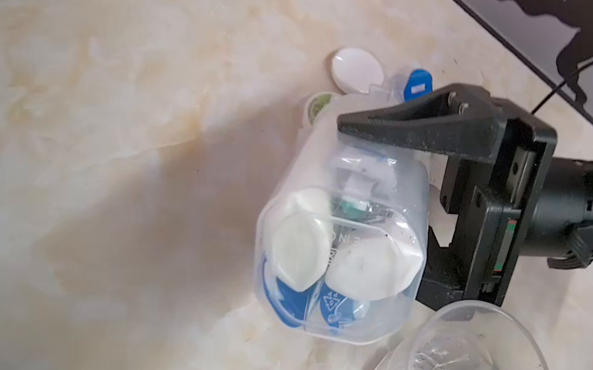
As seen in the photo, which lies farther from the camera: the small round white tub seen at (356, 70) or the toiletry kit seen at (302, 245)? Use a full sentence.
Between the small round white tub seen at (356, 70) and the toiletry kit seen at (302, 245), the object deeper in the scene is the small round white tub.
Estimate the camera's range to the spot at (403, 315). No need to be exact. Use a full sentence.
Relative to the camera, the spot at (403, 315) sits at a depth of 0.17 m.
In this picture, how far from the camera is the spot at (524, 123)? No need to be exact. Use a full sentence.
The z-distance from the camera to the spot at (524, 123) is 0.19 m.
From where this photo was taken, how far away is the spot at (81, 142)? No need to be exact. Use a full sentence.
The estimated depth of the spot at (81, 142) from the camera is 0.30 m.
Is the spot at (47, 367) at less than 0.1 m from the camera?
No.
